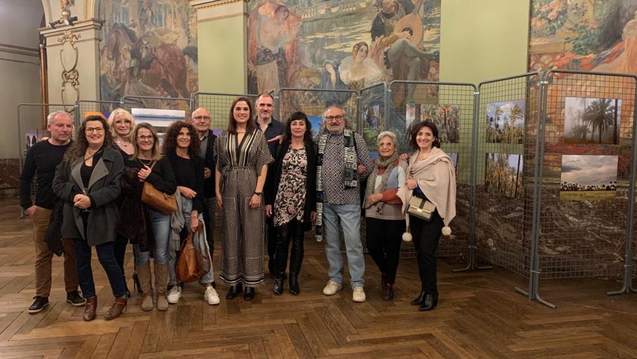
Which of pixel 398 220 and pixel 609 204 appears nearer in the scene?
pixel 398 220

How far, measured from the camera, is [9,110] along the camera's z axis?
43.5 feet

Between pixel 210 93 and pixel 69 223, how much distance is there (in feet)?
12.2

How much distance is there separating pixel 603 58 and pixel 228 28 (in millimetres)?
6562

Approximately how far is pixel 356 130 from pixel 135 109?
354cm

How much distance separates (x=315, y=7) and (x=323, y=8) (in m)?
0.17

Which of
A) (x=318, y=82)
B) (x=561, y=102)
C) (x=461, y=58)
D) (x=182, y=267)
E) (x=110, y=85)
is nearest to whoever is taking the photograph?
(x=182, y=267)

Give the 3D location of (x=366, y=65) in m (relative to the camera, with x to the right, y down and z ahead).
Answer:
(0.75, -1.80, 7.36)

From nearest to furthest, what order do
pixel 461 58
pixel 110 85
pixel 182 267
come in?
pixel 182 267
pixel 461 58
pixel 110 85

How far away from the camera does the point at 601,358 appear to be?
3318 millimetres

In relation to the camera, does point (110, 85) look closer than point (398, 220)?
No

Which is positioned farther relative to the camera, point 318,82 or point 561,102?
point 318,82

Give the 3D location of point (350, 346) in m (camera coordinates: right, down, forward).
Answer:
(0.24, 1.25, 3.48)

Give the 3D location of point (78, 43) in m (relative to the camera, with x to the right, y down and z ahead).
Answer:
(-6.10, -3.44, 11.82)

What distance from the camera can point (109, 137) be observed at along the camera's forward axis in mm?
3928

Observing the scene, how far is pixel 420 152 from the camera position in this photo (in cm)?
438

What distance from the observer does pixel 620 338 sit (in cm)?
368

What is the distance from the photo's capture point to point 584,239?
5.36m

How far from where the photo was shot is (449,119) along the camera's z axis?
571cm

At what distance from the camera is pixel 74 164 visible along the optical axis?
379 cm

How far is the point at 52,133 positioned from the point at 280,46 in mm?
5175

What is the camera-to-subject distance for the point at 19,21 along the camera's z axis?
530 inches

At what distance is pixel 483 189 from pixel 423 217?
229 cm
